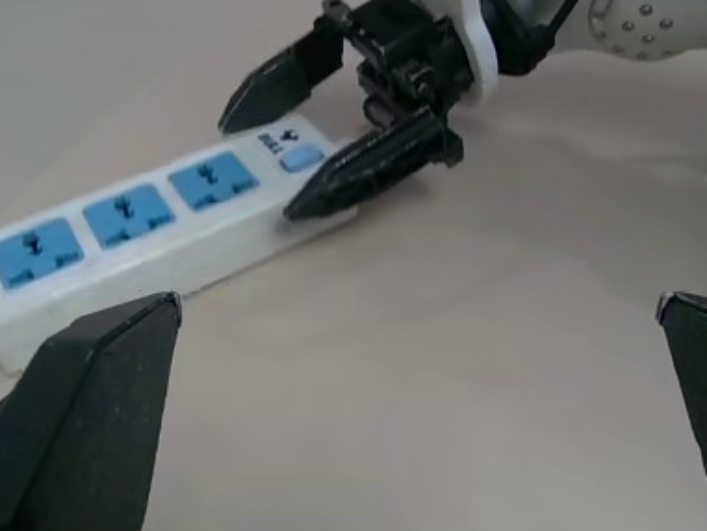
From where this photo was taken, how far away is the strip @ (125, 216)?
=> 33.4 centimetres
What's the straight distance from pixel (557, 520) over to the strip @ (125, 216)?
=> 22.3 centimetres
Say how far pixel (526, 362) is from pixel (60, 195).
=> 25.6 centimetres
How far back from the lens is pixel (54, 374)?
=> 7.2 centimetres
Please report the distance between the lens and pixel (422, 448).
=> 27.5 centimetres
I need the actual distance from pixel (54, 374) to pixel (422, 448), not the on-screen one.
=> 21.8 centimetres
I'm wondering how far pixel (700, 420) is from pixel (398, 169).
=> 25.3 centimetres
